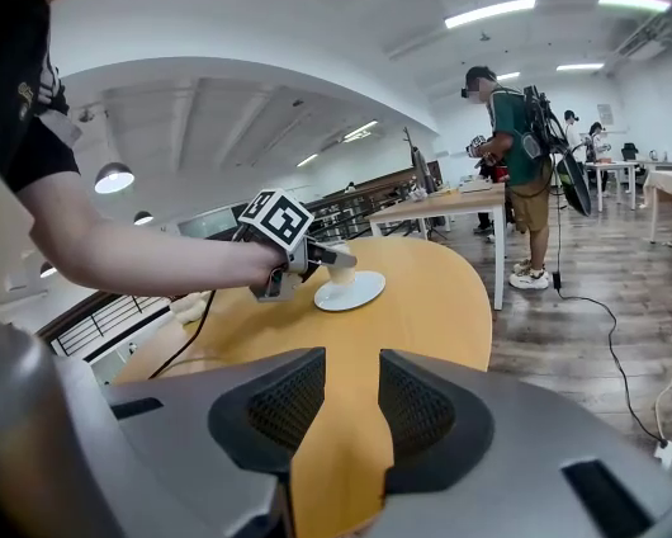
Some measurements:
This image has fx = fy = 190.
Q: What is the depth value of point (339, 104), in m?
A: 3.911 m.
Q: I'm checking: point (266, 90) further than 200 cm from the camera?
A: Yes.
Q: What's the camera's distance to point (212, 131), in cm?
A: 370.3 cm.
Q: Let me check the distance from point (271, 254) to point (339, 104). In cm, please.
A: 548.3 cm.
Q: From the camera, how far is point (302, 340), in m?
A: 0.303 m.
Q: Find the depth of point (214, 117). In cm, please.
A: 321.5 cm.
